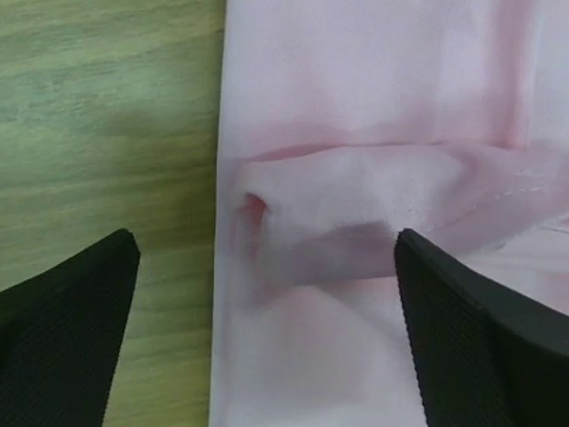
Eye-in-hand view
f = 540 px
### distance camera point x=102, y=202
0.177m

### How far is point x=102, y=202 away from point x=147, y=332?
0.048m

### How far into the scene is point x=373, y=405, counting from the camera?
0.210m

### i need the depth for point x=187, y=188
0.179m

